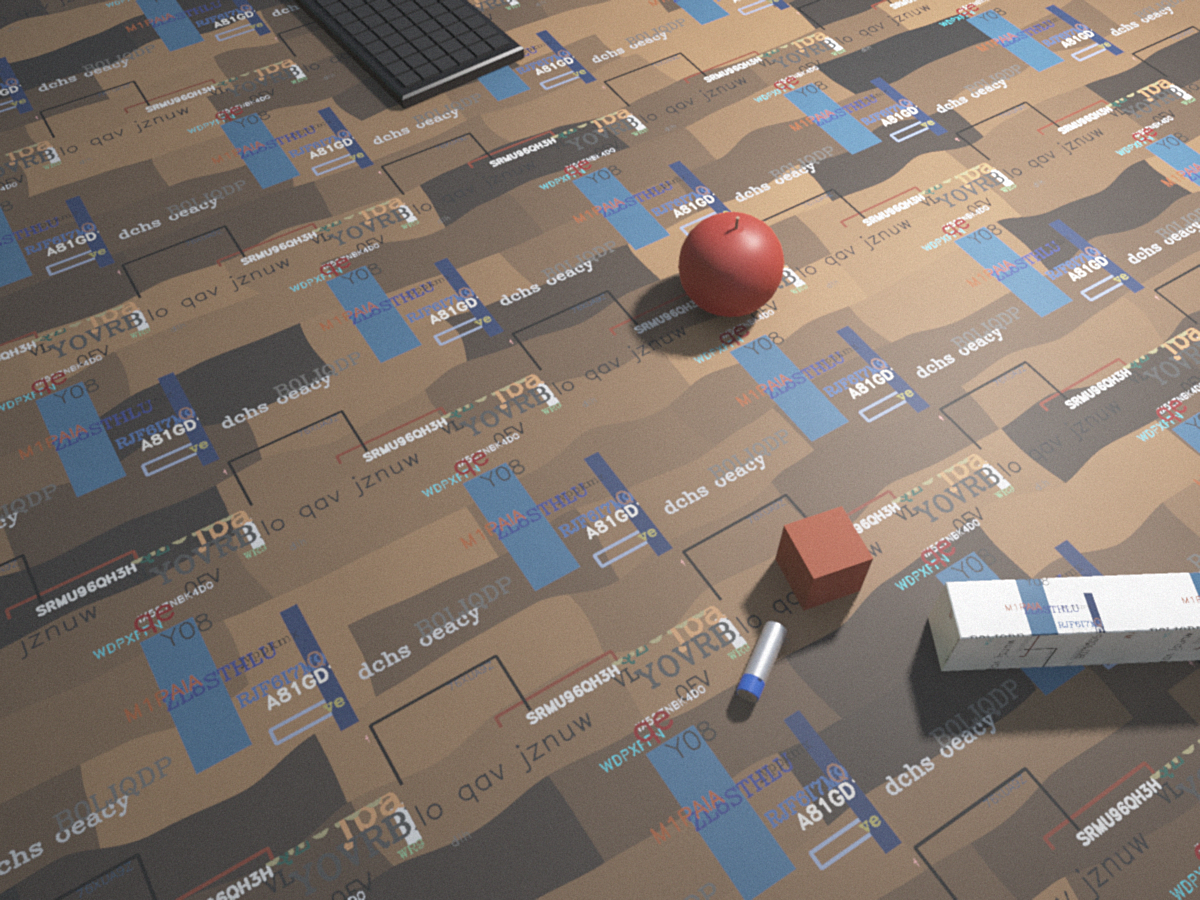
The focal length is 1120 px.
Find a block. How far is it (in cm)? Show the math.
Position in the image: (823, 558)
Opposite edges: (809, 517), (838, 598)
Span in the image = sqrt((838 - 809)^2 + (598 - 517)^2) = 86 px
Physical span ≈ 5.5 cm
Depth = focal length * physical span / span in the image = 1120 * 5.5 / 86 = 71.6 cm
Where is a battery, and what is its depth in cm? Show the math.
Position in the image: (761, 662)
Opposite edges: (745, 699), (778, 623)
Span in the image = sqrt((778 - 745)^2 + (699 - 623)^2) = 83 px
Physical span ≈ 5.2 cm
Depth = focal length * physical span / span in the image = 1120 * 5.2 / 83 = 70.2 cm
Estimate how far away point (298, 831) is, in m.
0.63
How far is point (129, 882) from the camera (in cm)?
60.8
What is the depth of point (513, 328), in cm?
84.9
